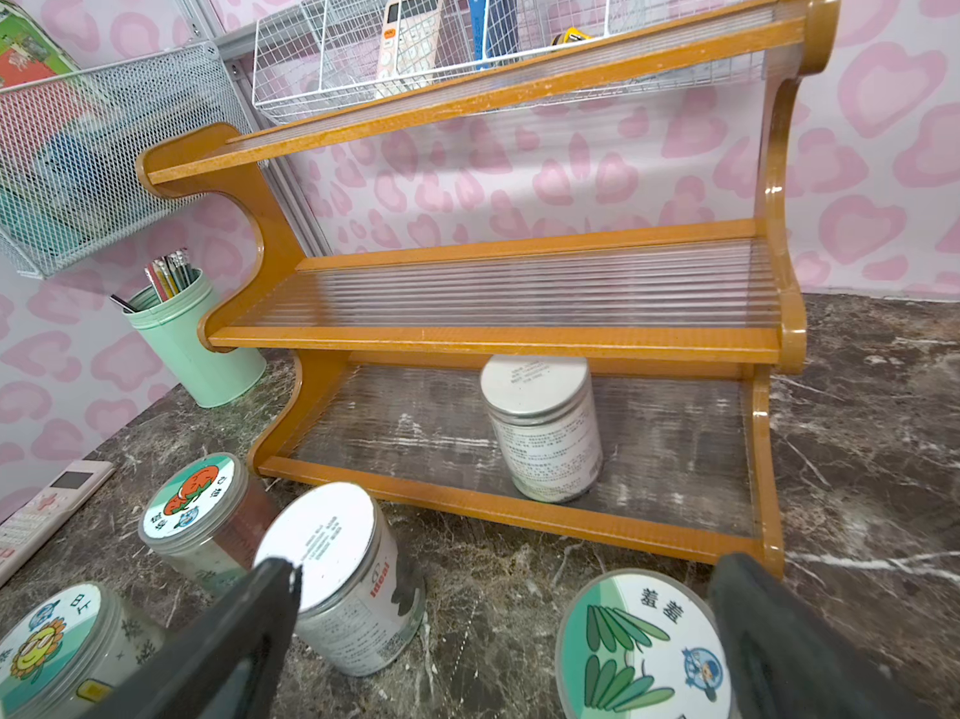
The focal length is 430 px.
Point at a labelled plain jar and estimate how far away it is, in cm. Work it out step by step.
Pixel: (535, 391)
Opposite edges: (495, 433), (596, 417)
Apparent size = √((596 − 495)² + (433 − 417)²) = 102 px
Physical size ≈ 7.8 cm
Depth = focal length × physical size ÷ apparent size = 430 × 7.8 ÷ 102 = 32.9 cm
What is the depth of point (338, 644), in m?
0.29
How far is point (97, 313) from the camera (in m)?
0.66
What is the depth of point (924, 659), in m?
0.25
